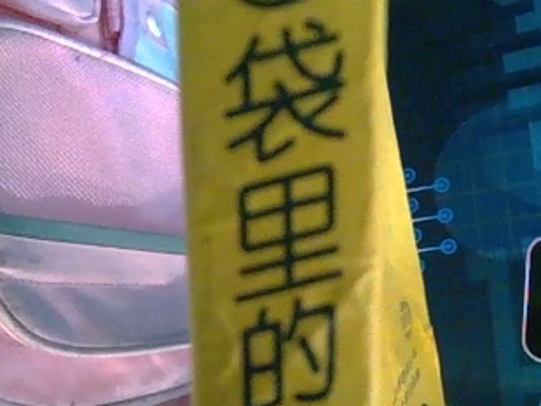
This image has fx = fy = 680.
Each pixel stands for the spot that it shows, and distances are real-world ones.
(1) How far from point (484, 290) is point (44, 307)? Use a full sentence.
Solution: From point (44, 307) to point (484, 290) it is 58.7 cm.
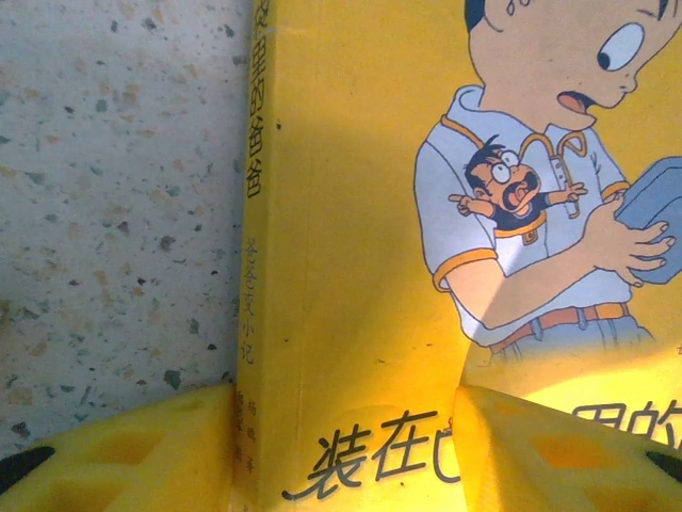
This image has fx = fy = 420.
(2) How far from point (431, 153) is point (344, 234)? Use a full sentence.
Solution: From point (344, 234) to point (431, 153) it is 2.4 cm.
